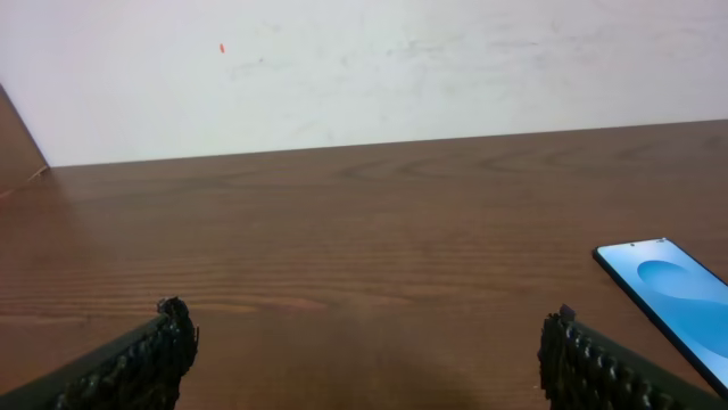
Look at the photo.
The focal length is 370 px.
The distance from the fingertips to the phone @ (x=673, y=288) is 33.1 centimeters.
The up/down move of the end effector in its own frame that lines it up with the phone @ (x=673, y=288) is 12.3 centimeters down.
